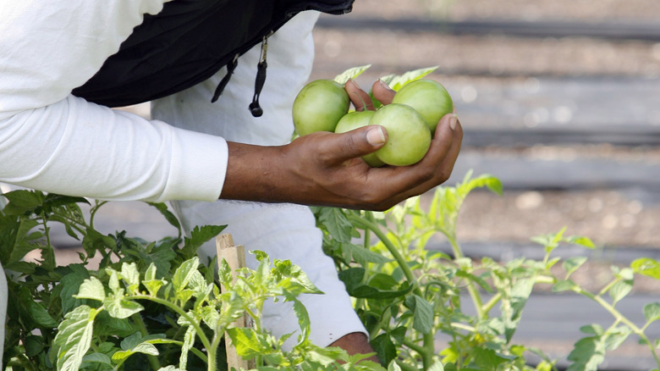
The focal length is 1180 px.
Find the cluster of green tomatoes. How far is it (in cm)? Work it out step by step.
Position in the image: (393, 116)
Opposite edges: (293, 109), (452, 111)
Size in the image = sqrt((452 - 293)^2 + (111 - 109)^2) = 159 px
Real size: about 14.6 cm
Distance = focal length * real size / size in the image = 1180 * 14.6 / 159 = 108.4 cm
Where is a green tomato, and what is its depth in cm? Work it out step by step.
Position in the image: (402, 135)
Opposite edges: (392, 103), (411, 164)
Size in the image = sqrt((411 - 392)^2 + (164 - 103)^2) = 64 px
Real size: about 5.6 cm
Distance = focal length * real size / size in the image = 1180 * 5.6 / 64 = 103.2 cm
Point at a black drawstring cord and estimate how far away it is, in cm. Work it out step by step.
Position in the image: (260, 80)
Opposite edges: (254, 116), (266, 36)
Size in the image = sqrt((266 - 254)^2 + (116 - 36)^2) = 81 px
Real size: about 8.1 cm
Distance = focal length * real size / size in the image = 1180 * 8.1 / 81 = 118.0 cm
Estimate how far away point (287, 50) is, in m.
1.274
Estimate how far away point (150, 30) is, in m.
1.055
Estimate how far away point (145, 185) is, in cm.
100.7
